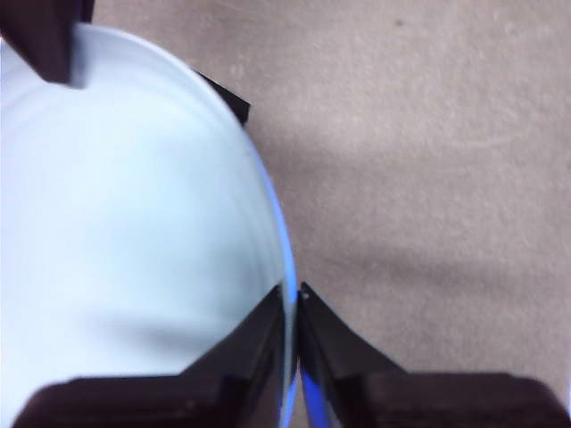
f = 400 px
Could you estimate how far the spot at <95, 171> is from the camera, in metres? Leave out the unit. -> 0.171
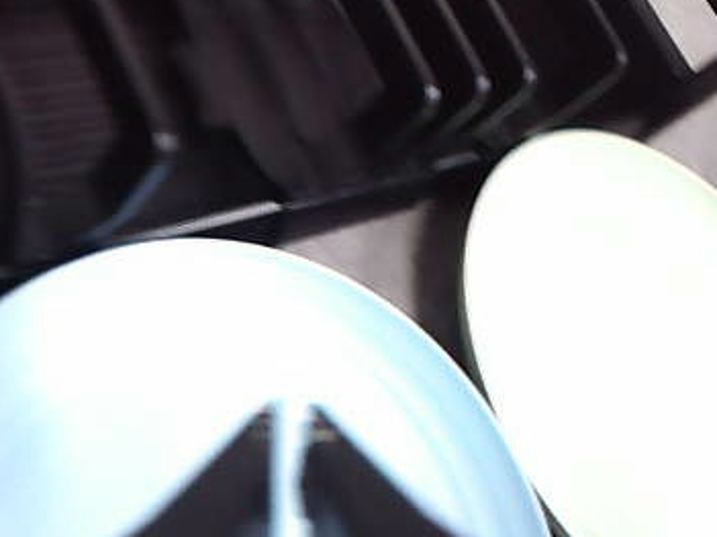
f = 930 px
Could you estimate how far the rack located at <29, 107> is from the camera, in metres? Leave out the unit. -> 0.265
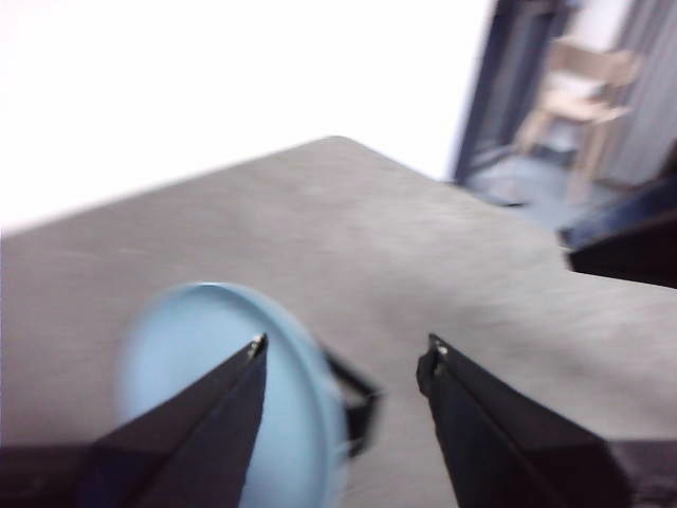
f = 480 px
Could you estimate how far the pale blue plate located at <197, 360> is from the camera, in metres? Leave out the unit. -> 0.381
